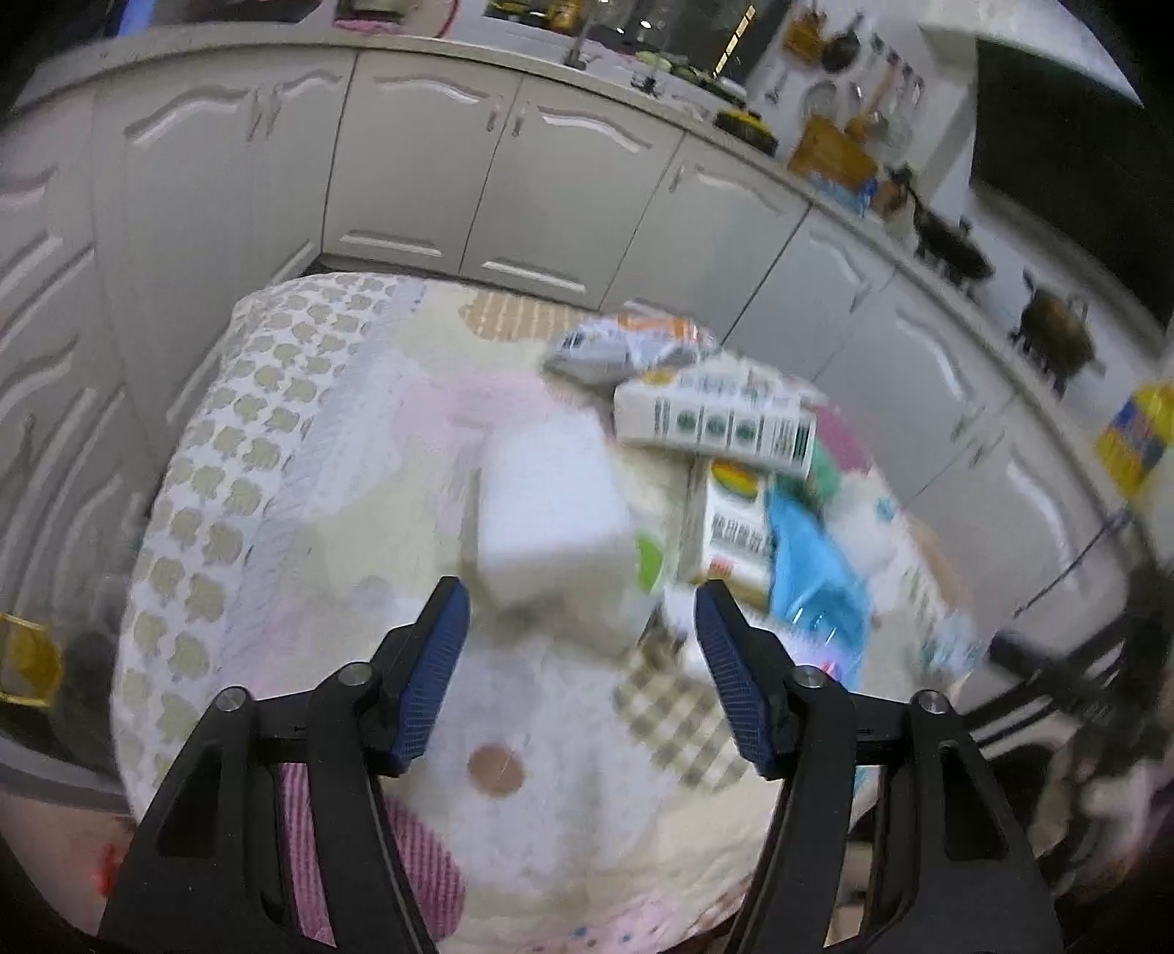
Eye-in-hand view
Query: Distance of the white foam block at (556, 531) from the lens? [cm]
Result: Approximately 16.0 cm
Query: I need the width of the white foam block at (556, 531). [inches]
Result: Approximately 2.2 in
